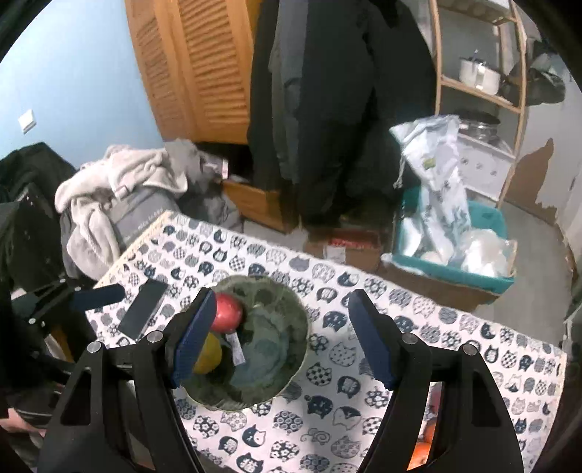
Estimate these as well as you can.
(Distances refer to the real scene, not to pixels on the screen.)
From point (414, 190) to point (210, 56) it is 77 cm.
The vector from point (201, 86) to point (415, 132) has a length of 73 cm.
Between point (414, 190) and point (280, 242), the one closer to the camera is point (414, 190).
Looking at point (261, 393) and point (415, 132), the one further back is point (415, 132).
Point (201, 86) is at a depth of 66 cm.
